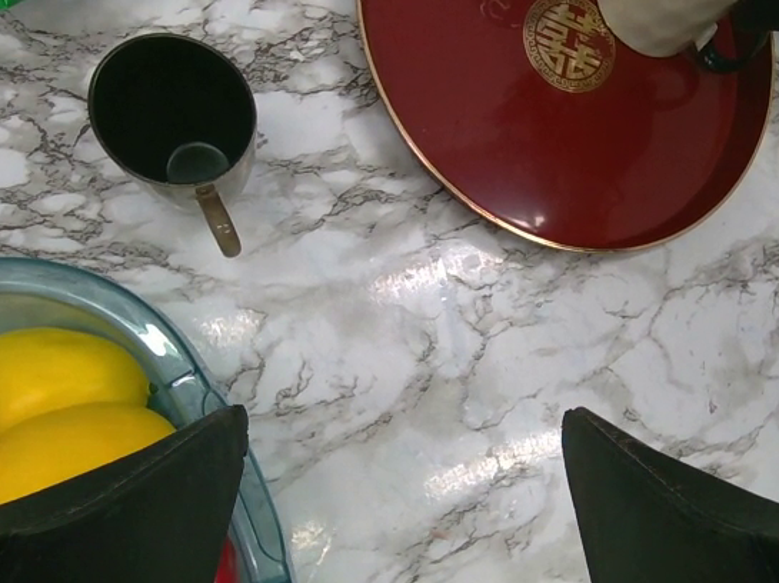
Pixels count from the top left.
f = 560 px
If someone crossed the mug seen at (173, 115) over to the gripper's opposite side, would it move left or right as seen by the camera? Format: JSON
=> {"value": "right"}
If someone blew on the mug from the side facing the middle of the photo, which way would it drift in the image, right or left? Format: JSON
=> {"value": "left"}
